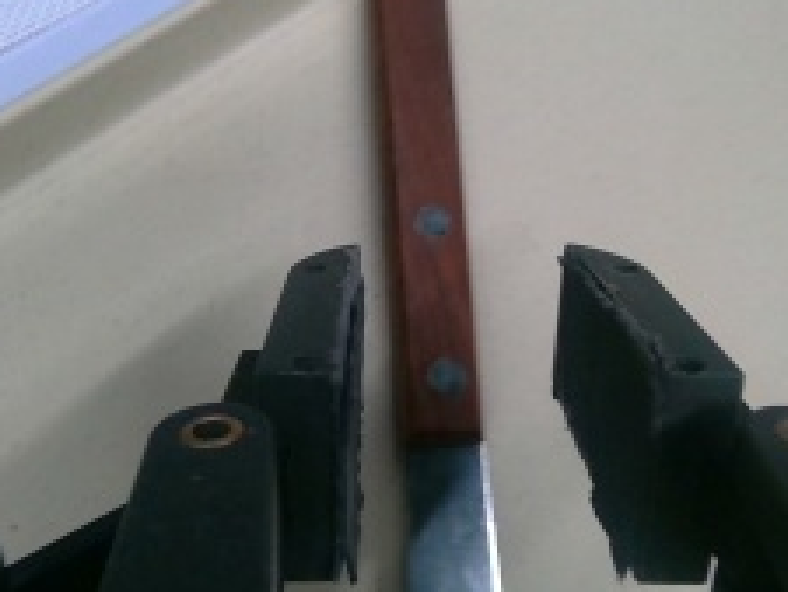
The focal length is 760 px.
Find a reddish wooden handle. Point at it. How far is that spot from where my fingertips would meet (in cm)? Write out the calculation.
Where the fingertips would meet: pixel (460, 313), depth ≈ 11.4 cm
Reddish wooden handle: pixel (429, 232), depth ≈ 13.7 cm
Ahead = object depth − fingertip depth = 13.7 − 11.4 = 2.3 cm
Right of the fingertips ≈ -0.4 cm
Down from the fingertips ≈ -1.3 cm
Total distance = √(ahead² + right² + down²) = √(2.3² + (-0.4)² + (-1.3)²) = 2.7 cm
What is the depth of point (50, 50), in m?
0.15
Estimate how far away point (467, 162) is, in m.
0.15
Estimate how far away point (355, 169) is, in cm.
14.9
